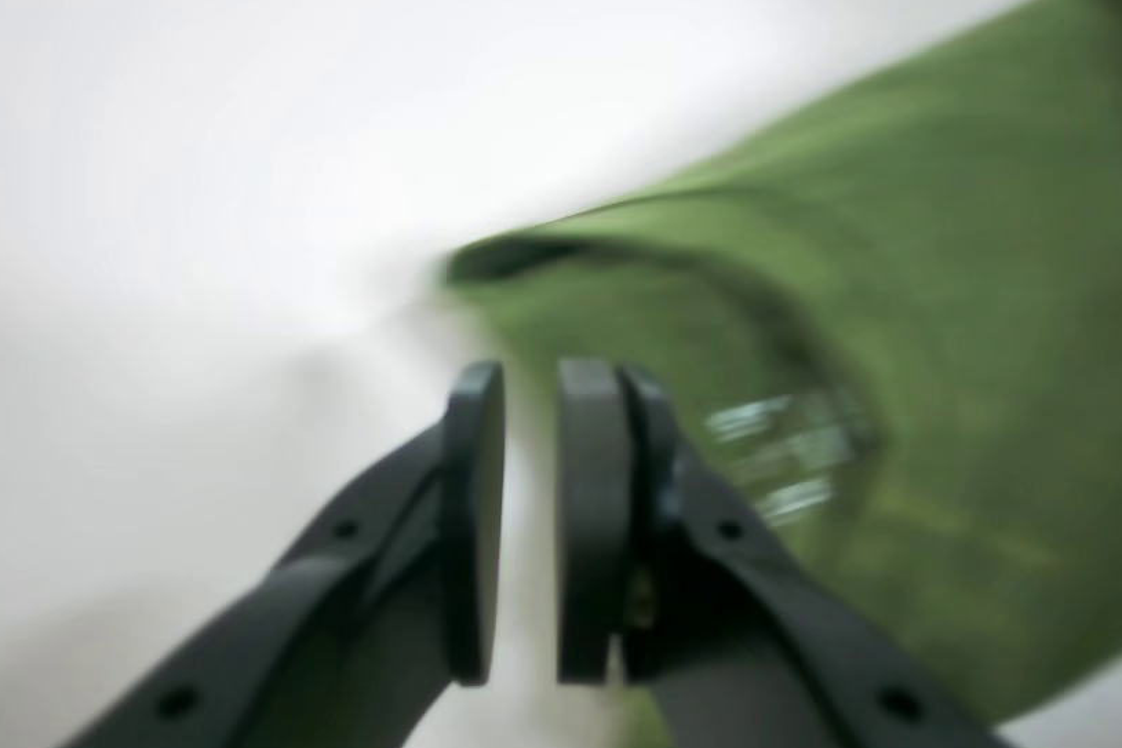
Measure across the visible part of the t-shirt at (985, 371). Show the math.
Real span: about 17.7 cm
Edge pixels: (856, 83), (1114, 658)
Span in the image = sqrt((1114 - 856)^2 + (658 - 83)^2) = 630 px
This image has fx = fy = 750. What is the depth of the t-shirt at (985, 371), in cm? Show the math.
Depth = focal length * real span / span in the image = 750 * 17.7 / 630 = 21.1 cm
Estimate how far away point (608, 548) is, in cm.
9.0
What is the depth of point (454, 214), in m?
0.235
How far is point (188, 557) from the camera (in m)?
0.239
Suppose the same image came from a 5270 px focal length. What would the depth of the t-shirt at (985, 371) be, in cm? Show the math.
Depth = focal length * real span / span in the image = 5270 * 17.7 / 630 = 148.1 cm
